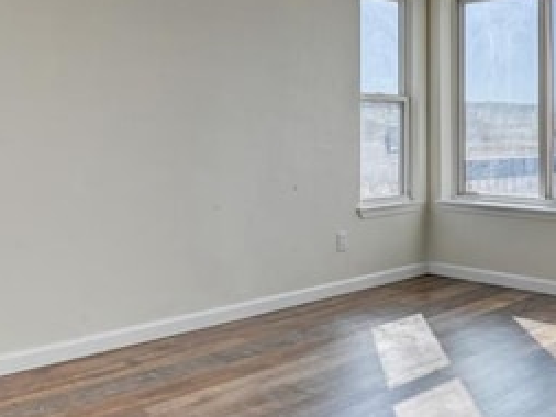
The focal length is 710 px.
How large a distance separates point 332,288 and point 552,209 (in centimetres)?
148

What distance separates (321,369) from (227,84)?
1.64 m

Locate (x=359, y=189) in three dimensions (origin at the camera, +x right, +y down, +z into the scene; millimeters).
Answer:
(550, -127, 4691)

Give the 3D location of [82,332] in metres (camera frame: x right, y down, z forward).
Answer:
(-0.88, 0.56, 3.68)

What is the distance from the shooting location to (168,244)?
388 centimetres

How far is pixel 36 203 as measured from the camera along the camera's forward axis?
347 cm

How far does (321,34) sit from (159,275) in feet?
5.64

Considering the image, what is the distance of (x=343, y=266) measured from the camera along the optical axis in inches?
183

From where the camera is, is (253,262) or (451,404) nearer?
(451,404)

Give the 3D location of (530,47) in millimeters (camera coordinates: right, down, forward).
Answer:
(1680, -1071, 4432)

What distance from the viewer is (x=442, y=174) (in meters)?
5.00

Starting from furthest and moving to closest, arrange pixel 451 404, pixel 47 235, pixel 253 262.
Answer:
pixel 253 262, pixel 47 235, pixel 451 404

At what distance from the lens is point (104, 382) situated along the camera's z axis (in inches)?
131

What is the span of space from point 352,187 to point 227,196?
3.11ft

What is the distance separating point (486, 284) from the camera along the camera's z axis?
4.72m

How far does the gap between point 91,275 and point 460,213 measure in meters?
2.47

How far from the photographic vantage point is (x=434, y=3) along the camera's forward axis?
492 centimetres

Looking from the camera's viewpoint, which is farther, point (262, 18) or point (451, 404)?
point (262, 18)

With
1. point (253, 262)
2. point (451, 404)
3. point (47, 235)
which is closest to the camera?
point (451, 404)

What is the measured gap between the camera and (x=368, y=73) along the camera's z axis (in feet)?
15.5

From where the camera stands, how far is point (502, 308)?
4.09 m

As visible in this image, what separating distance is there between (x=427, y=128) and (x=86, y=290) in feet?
8.36

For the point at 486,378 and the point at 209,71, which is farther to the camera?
the point at 209,71
